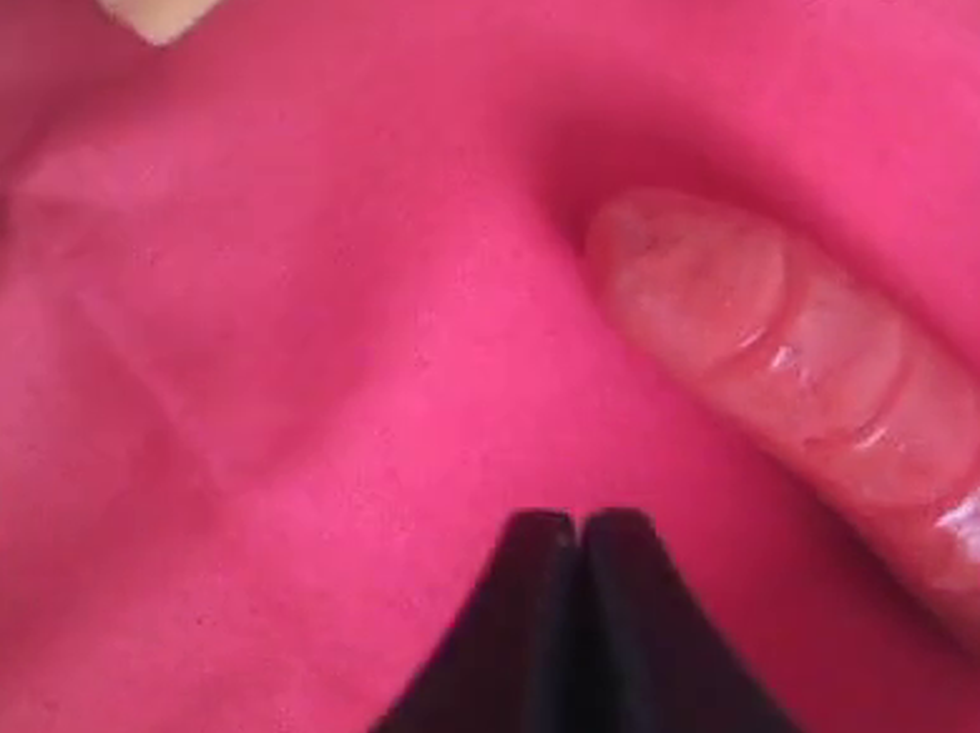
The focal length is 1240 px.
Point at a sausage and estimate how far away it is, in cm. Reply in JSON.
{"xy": [855, 428], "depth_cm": 17.0}
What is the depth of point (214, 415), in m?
0.187
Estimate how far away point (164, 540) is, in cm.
18.6
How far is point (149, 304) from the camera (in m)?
0.187
